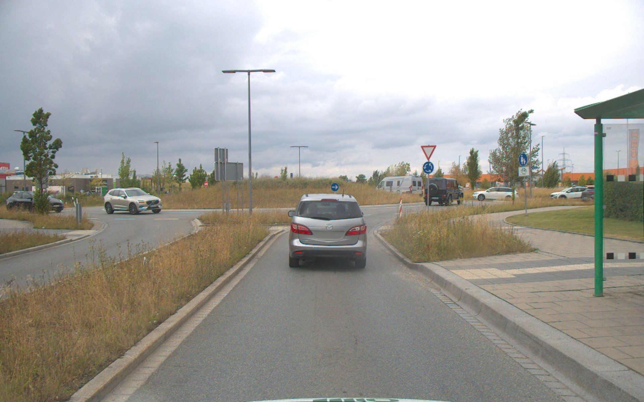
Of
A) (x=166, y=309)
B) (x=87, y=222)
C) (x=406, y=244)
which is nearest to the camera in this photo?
(x=166, y=309)

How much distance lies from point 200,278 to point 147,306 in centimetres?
208

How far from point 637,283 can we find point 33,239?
17415 mm

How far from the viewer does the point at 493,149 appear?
75177 mm

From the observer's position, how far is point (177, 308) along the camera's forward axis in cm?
688

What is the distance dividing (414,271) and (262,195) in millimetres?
30333

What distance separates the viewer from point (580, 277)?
8.63m

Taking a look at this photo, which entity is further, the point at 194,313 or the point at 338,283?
the point at 338,283

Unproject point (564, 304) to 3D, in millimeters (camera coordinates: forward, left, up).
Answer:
(6806, -2978, -1281)

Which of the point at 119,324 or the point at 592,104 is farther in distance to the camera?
the point at 592,104

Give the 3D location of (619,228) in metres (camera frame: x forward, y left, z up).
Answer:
(17.21, -9.27, -0.93)

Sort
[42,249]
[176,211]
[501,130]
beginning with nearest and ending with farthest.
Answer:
[42,249]
[176,211]
[501,130]

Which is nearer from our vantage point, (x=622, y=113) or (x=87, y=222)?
(x=622, y=113)

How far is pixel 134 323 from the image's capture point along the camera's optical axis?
5.59 metres

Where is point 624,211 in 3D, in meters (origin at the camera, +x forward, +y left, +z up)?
(21.65, -11.87, -0.52)

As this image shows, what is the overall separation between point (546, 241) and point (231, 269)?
8.63 m

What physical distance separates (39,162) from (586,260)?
29.6 m

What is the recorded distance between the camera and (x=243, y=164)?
28.1 metres

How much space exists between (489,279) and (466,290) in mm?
1082

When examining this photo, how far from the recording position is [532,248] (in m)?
12.7

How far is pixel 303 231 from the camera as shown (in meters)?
11.4

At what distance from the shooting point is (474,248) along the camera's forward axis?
12806 millimetres

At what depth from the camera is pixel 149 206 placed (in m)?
35.4
